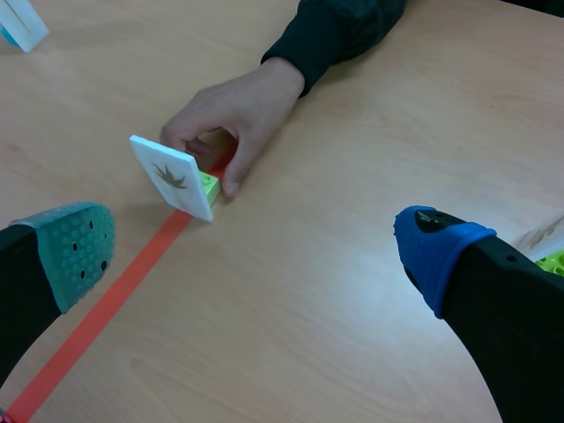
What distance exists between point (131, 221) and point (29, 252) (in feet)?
0.936

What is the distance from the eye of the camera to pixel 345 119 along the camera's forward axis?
39.5cm

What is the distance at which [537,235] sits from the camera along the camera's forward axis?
321 mm

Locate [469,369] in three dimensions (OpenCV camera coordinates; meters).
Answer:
(0.147, 0.130, 0.276)

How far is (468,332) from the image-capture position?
8.6 centimetres

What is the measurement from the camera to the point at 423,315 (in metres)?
0.296

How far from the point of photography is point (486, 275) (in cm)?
7.7

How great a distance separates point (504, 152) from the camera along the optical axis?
1.208 feet

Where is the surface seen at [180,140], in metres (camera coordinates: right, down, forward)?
(-0.098, -0.063, 0.316)

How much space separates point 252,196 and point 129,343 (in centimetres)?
17.4

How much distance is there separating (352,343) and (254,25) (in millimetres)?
427

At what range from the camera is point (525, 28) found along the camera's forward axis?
1.493 feet

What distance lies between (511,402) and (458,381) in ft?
0.790

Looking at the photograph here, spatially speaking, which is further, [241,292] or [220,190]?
[220,190]

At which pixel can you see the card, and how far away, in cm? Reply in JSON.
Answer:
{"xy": [172, 174], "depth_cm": 28.8}

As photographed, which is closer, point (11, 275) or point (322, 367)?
point (11, 275)

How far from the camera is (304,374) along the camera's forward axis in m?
0.279

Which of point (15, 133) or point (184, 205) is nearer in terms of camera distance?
point (184, 205)
